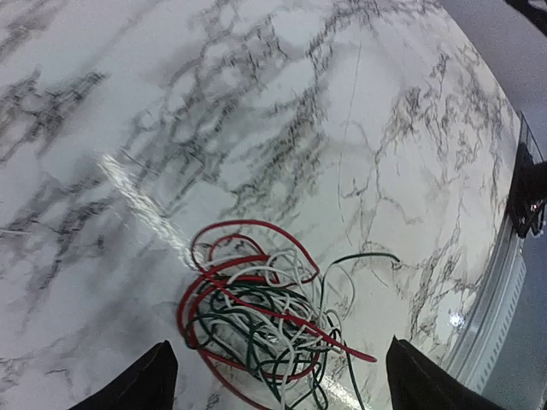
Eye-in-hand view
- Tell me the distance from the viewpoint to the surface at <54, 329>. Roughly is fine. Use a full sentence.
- The surface at <54, 329> lies at roughly 123 mm from the camera.
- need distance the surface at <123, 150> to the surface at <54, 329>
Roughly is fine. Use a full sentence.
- The surface at <123, 150> and the surface at <54, 329> are 117 mm apart.
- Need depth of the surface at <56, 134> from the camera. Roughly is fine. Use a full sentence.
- The surface at <56, 134> has a depth from the camera of 141 mm.
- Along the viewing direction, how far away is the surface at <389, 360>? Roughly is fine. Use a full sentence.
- The surface at <389, 360> appears at a camera distance of 92 mm.
